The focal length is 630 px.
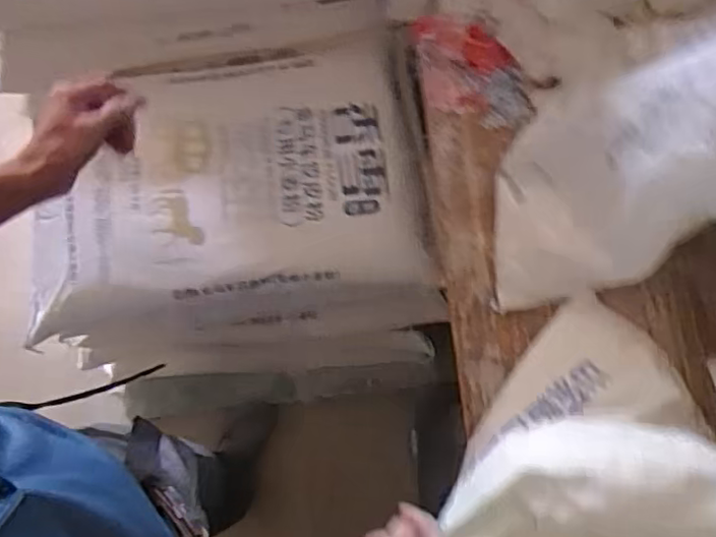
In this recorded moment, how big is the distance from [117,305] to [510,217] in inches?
25.60

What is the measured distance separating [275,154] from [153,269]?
0.890ft

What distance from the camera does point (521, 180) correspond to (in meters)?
0.821

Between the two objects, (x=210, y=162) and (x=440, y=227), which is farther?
(x=210, y=162)

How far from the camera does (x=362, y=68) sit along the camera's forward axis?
1072mm

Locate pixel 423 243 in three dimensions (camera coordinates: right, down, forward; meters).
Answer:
(0.105, -0.040, 1.011)

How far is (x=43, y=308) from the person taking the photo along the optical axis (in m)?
1.053

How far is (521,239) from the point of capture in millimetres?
825

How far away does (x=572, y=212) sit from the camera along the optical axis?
2.538 feet

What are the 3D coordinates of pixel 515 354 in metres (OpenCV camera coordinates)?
(0.206, 0.112, 0.828)

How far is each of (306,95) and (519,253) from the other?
0.502m

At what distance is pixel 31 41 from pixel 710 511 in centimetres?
113.3

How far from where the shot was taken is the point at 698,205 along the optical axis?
61.2cm

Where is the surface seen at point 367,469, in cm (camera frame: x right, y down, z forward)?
(2.2, 45.2, 142.6)

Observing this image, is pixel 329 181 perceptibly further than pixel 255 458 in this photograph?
No

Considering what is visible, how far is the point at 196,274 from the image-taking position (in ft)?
3.325

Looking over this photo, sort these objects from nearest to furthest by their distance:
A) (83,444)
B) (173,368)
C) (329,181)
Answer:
1. (83,444)
2. (329,181)
3. (173,368)

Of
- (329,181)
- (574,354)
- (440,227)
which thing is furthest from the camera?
(329,181)

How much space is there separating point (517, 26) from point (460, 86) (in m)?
0.112

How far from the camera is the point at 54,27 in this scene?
3.382 ft

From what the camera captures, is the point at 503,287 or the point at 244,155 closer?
the point at 503,287

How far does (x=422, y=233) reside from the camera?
39.86 inches

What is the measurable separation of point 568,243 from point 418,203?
0.939 ft
